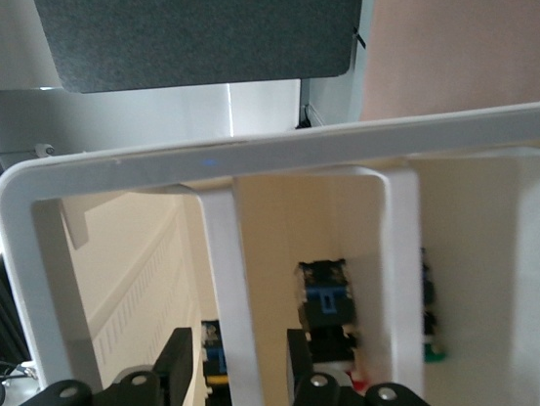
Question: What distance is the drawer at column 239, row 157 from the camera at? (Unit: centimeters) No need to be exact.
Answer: About 12 centimeters

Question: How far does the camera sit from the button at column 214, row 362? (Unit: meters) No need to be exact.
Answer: About 0.23 meters

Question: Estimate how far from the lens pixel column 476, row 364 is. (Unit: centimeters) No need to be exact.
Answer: About 22 centimeters

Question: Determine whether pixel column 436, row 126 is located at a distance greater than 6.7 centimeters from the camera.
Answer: Yes

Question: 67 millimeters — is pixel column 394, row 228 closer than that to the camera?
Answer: No

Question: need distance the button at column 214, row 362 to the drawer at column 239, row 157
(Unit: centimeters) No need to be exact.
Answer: About 15 centimeters

